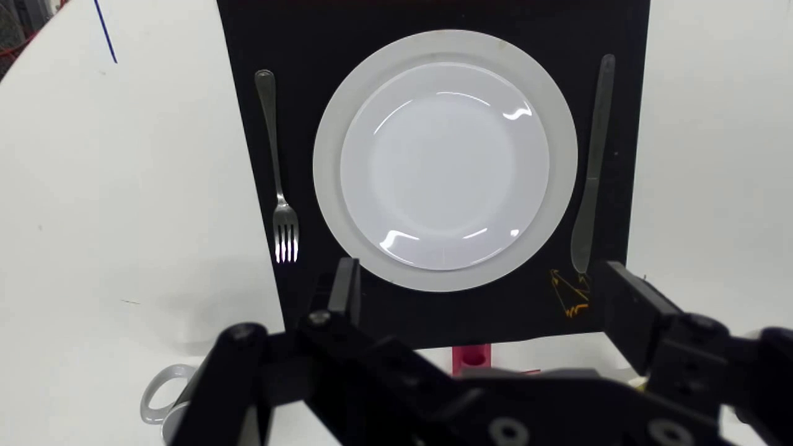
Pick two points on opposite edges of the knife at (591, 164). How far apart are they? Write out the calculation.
True span ~ 21.1 cm
Edge pixels: (577, 270), (607, 54)
Span in the image = sqrt((607 - 577)**2 + (270 - 54)**2) = 218 px
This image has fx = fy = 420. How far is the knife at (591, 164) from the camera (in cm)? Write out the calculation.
Depth = focal length * true span / span in the image = 420 * 21.1 / 218 = 40.7 cm
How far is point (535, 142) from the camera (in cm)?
38.6
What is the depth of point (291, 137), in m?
0.40
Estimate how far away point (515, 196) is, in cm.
40.6
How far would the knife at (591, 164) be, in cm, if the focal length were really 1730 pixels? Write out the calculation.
Depth = focal length * true span / span in the image = 1730 * 21.1 / 218 = 167.4 cm
